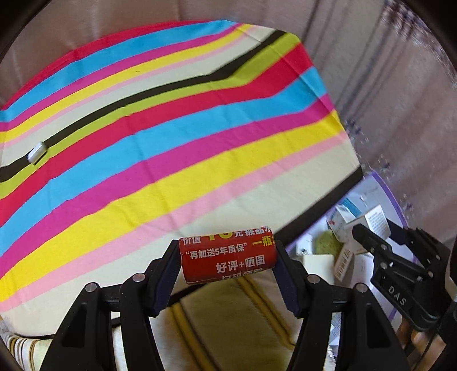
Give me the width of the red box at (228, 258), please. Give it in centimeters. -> 2.6
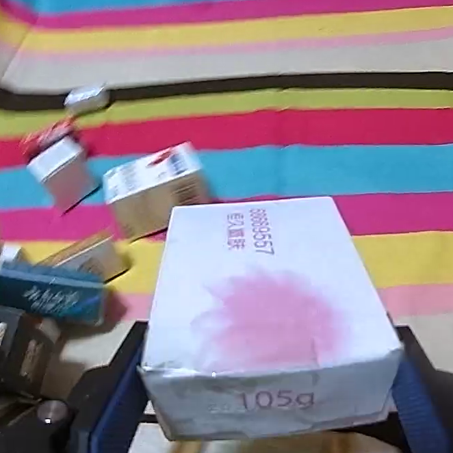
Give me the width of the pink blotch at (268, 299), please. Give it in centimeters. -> 3.8
